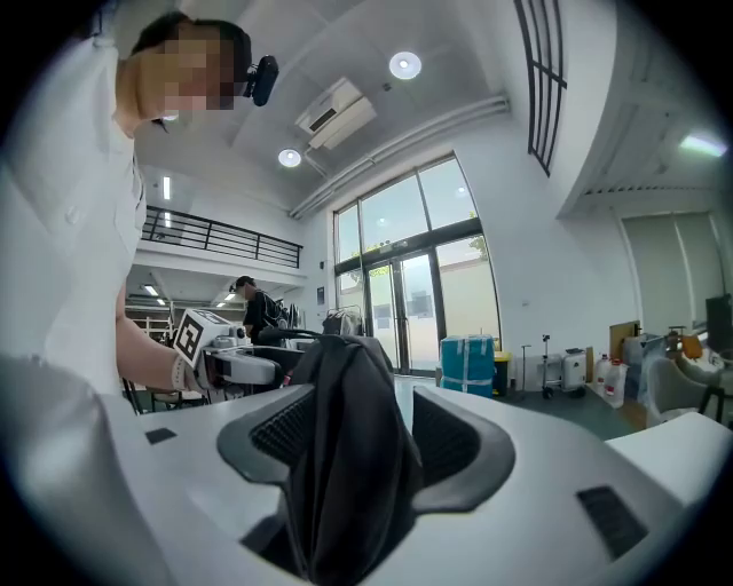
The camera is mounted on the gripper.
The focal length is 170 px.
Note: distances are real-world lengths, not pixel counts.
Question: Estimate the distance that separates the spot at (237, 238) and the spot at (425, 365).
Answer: 15.9 ft

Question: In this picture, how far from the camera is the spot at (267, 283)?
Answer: 13.1 ft

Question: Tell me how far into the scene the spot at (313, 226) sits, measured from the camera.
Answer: 14.9 ft

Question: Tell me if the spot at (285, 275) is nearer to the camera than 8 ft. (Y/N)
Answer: N

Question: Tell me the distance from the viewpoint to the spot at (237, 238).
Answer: 11.1 ft

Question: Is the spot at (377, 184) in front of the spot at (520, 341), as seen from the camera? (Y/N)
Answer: N

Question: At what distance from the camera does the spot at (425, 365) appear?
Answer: 9.6 ft

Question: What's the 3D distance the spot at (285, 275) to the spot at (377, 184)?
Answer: 10.4 ft

